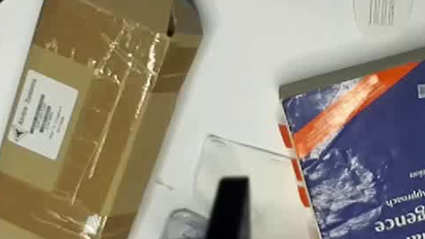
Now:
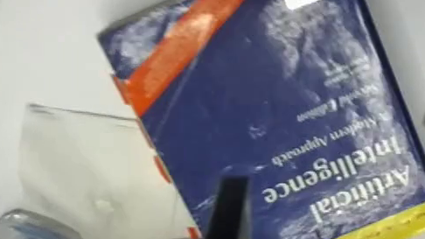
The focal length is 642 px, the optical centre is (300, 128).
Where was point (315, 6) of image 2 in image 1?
out of view
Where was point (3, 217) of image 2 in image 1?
[173, 213]
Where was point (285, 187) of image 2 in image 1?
[391, 222]
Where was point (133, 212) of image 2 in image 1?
[270, 223]
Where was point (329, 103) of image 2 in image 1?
out of view
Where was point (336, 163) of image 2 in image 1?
out of view
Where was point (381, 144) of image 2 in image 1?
out of view
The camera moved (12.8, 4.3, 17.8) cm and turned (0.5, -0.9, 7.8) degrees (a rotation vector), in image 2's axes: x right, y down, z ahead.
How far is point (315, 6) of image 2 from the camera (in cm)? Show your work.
Match in image 1: out of view, so can't triangulate
Estimated depth ≈ 44.3 cm
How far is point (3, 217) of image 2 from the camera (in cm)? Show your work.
Match in image 1: (173, 213)
Lens distortion: small
With the camera's turn undone = (173, 213) rotated by (-0.5, 0.9, -7.8) degrees = (196, 234)
Disparity in x = 196 - 3 = 193 px
Pixels from centre = 196 - 300 = -104 px
Depth = (focal length * move right - pixels from centre * move ahead) / disparity = (642 * 12.8 - (-104) * 17.8) / 193 = (8217.6 - (-1851.2)) / 193 = 10068.8 / 193 = 52.2 cm
